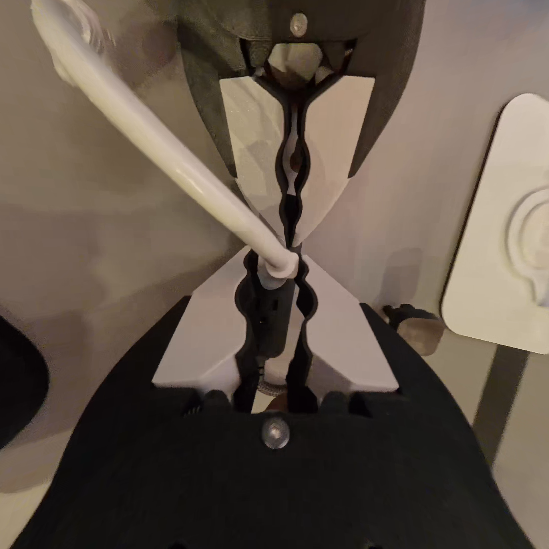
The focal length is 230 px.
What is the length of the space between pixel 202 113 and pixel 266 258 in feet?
0.236

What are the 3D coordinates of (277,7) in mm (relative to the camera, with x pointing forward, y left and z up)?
(79, -1, 91)

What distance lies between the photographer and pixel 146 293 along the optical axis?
0.563 feet

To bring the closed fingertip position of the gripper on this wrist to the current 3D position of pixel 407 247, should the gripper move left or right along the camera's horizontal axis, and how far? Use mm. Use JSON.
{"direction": "right", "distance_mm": 119}

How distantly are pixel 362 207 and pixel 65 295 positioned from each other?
0.234m

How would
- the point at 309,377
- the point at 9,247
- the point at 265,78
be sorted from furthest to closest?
the point at 9,247 → the point at 265,78 → the point at 309,377

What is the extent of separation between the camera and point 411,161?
19.9 centimetres

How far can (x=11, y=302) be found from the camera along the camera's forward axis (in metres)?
0.156

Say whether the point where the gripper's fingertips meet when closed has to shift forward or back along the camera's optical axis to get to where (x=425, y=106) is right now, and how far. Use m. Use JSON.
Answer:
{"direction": "forward", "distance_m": 0.043}

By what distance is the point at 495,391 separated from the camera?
0.244m

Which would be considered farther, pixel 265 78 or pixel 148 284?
pixel 148 284

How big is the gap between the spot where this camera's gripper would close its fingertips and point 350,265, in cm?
8.0

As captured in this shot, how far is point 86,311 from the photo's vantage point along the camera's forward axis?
16.5 centimetres

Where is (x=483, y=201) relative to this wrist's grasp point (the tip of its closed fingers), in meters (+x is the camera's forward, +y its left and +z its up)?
(0.059, -0.192, 0.052)

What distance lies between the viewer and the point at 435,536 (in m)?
0.037

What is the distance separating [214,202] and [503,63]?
30.9 cm

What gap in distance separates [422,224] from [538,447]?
0.302 m

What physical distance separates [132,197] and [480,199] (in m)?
0.293

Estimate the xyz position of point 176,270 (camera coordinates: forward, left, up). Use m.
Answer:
(0.174, 0.074, 0.003)

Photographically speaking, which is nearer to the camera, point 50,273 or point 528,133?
point 50,273

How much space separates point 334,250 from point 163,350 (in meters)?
0.156

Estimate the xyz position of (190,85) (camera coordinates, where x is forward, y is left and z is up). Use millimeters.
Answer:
(97, 35, 79)

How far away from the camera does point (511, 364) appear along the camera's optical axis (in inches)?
9.59

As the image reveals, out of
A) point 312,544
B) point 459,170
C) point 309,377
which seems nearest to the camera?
point 312,544

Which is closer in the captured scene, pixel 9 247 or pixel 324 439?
pixel 324 439

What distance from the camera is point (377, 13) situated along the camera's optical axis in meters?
0.079

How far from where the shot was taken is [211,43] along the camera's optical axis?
0.088 m
